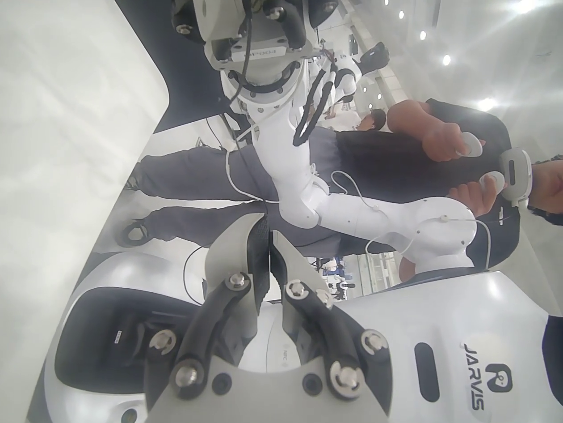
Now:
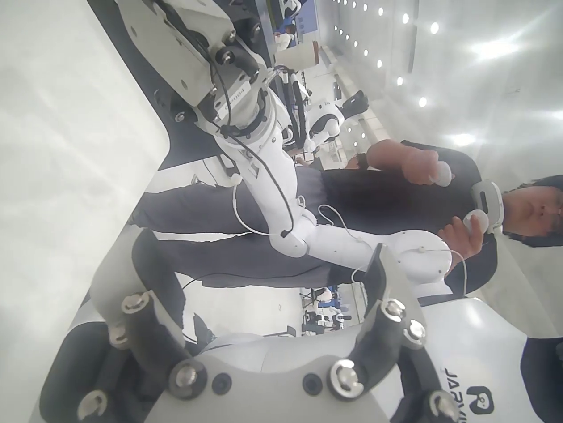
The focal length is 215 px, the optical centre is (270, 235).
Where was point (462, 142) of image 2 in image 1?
[487, 106]
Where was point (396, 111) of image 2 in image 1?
[417, 69]
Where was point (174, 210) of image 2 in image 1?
[178, 175]
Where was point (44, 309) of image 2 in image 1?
[42, 277]
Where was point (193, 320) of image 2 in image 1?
[201, 285]
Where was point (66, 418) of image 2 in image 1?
[81, 380]
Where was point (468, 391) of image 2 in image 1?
[487, 369]
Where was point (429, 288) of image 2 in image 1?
[449, 260]
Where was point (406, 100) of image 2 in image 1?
[429, 58]
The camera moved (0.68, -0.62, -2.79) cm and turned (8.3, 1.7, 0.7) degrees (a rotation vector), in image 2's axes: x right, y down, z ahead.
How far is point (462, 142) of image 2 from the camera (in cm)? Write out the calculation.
In image 1: (487, 106)
Lens distortion: too large to triangulate
Depth ≈ 388.6 cm
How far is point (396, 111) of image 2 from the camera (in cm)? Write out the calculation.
In image 1: (417, 69)
Lens distortion: too large to triangulate
Depth ≈ 502.5 cm
